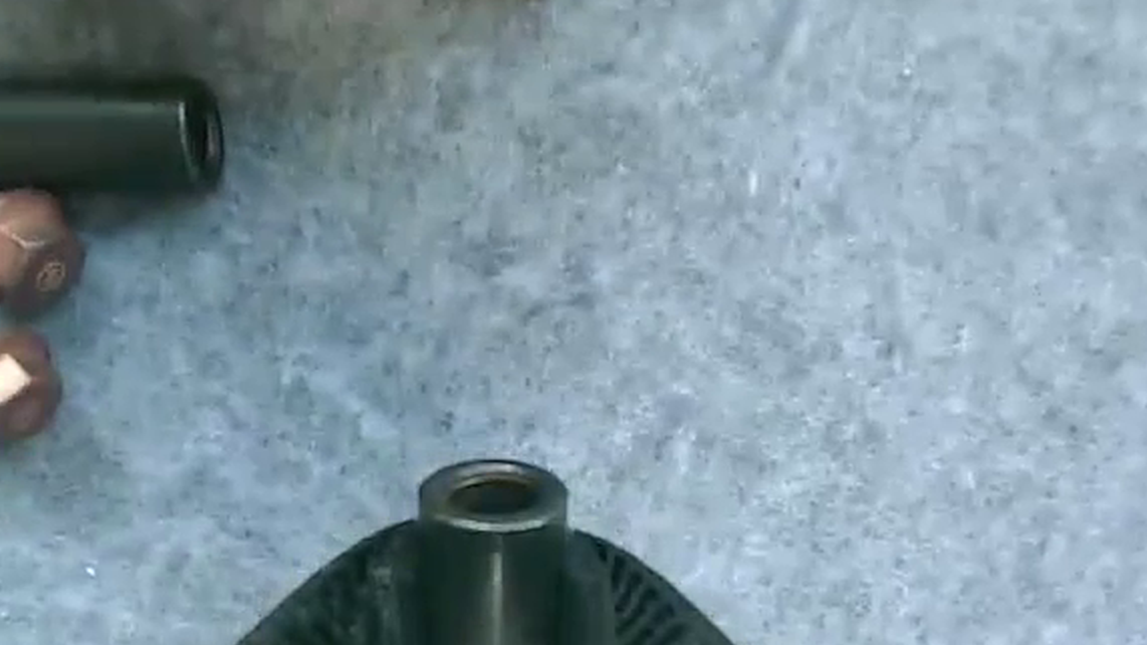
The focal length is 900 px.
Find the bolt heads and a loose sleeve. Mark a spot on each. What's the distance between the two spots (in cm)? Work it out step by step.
Bolt heads: pixel (3, 242), depth ≈ 14.2 cm
Loose sleeve: pixel (91, 131), depth ≈ 14.3 cm
Difference across the image ≈ 2.2 cm
Depth difference = 14.3 - 14.2 = 0.1 cm
Straight-line distance = √(difference across the image² + depth difference²) = √(2.2² + 0.1²) = 2.2 cm
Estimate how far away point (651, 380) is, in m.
0.157
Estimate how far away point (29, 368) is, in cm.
14.0
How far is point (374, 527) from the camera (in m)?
0.155
